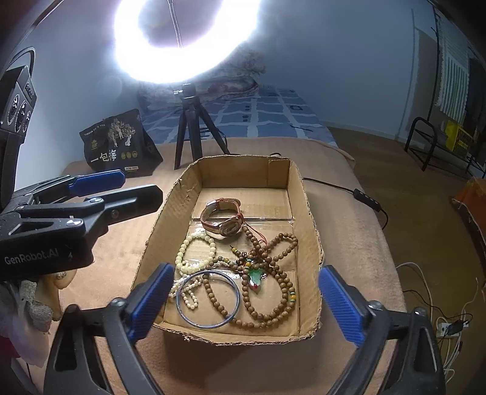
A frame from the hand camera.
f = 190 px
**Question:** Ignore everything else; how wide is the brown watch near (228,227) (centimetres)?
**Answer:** 6.2 centimetres

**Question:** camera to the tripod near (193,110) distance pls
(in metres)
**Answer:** 0.297 metres

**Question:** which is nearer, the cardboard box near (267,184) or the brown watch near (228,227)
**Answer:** the brown watch

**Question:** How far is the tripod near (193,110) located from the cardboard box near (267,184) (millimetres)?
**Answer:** 193 millimetres

